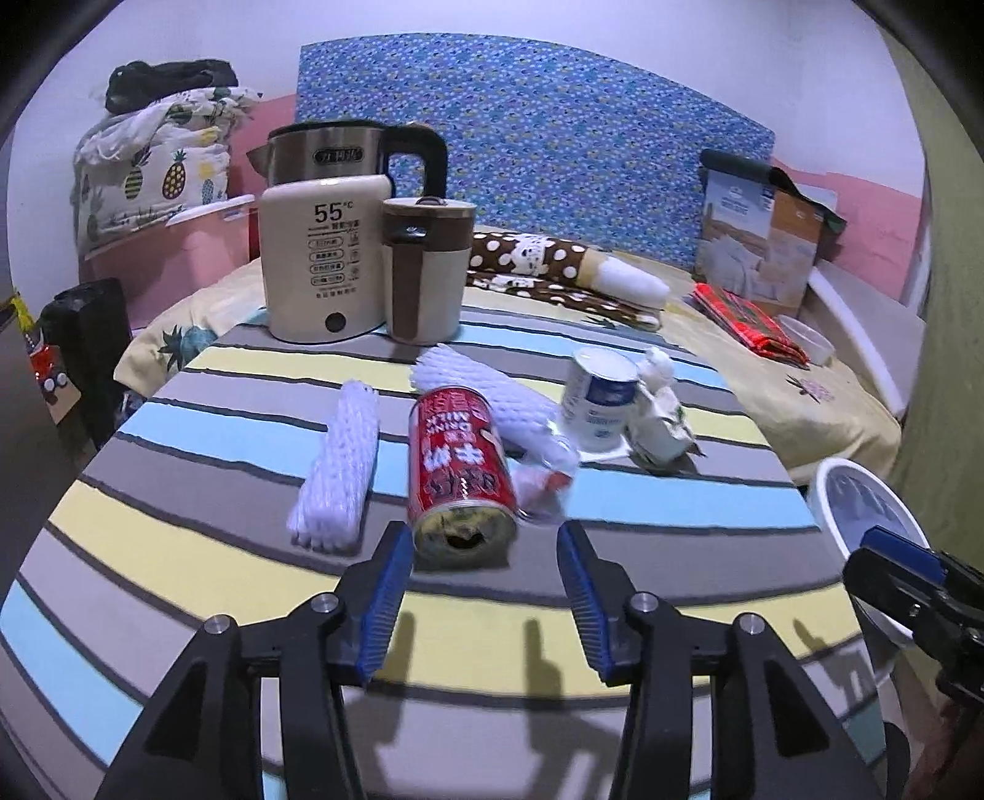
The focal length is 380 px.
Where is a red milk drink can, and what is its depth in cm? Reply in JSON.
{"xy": [462, 501], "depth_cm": 15.1}
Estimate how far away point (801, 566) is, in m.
0.186
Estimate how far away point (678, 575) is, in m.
0.182
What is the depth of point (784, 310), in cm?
101.1
